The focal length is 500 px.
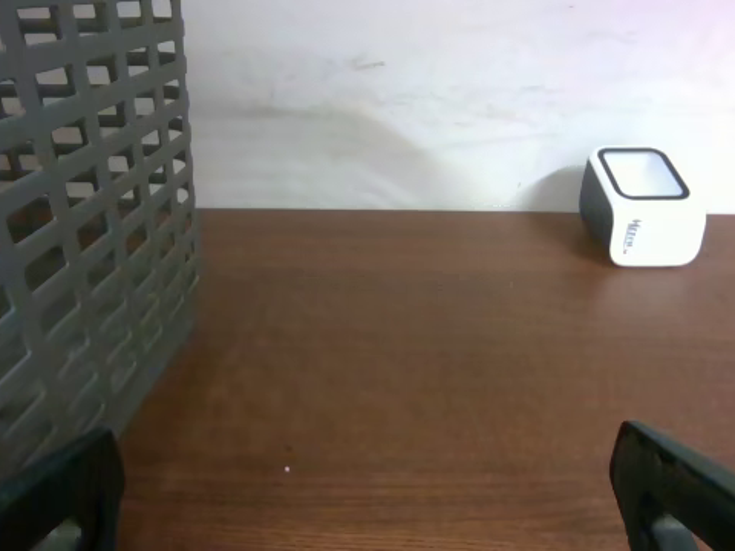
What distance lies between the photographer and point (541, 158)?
59.3 centimetres

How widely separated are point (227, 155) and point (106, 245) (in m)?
0.392

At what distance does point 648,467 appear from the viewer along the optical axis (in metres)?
0.082

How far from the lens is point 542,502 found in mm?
277

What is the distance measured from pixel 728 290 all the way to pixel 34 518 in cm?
55.3

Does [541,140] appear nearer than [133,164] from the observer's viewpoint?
No

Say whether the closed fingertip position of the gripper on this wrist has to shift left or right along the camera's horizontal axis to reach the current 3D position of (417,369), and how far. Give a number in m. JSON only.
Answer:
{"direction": "right", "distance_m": 0.038}

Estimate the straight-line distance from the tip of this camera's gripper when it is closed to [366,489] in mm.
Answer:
211

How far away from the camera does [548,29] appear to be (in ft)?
1.742

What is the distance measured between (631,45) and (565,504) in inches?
19.23

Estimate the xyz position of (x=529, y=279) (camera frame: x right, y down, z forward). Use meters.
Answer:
(0.158, 0.004, 0.483)

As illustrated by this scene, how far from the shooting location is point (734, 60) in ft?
1.740

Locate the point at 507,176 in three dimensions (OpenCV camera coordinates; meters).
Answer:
(0.172, -0.121, 0.607)

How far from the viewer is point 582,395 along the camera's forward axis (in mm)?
349

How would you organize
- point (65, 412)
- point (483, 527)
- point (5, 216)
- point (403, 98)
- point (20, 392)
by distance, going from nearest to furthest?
point (5, 216) → point (20, 392) → point (65, 412) → point (483, 527) → point (403, 98)

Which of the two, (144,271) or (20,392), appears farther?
(144,271)

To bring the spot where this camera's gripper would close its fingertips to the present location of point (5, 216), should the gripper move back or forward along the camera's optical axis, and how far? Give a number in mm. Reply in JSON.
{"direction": "forward", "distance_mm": 90}

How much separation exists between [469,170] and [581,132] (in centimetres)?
13.4

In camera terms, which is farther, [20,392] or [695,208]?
[695,208]

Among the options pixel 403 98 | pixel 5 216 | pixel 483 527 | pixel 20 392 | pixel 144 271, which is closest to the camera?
pixel 5 216

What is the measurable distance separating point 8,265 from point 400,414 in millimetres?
238

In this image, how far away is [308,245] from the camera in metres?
0.549

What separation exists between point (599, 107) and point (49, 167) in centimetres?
55.3

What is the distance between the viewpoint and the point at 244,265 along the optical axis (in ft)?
1.684

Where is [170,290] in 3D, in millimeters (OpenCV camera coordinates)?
(-136, 10, 346)

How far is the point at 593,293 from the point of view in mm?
463

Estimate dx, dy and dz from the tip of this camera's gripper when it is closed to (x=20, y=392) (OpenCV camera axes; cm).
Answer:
(-14.4, 1.5, 11.0)
